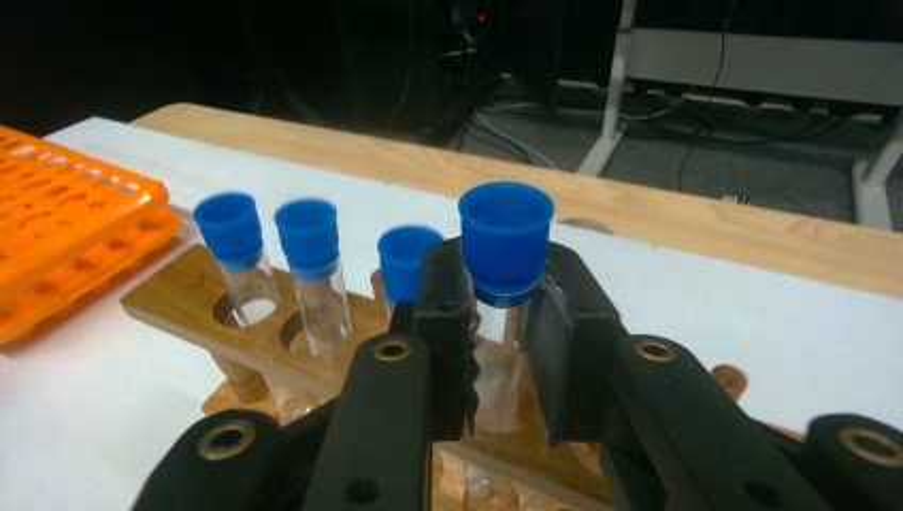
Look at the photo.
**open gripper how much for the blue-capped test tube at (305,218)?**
1.3 cm

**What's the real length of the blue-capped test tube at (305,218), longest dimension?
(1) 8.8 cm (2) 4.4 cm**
2

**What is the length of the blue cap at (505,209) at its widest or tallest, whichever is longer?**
2.0 cm

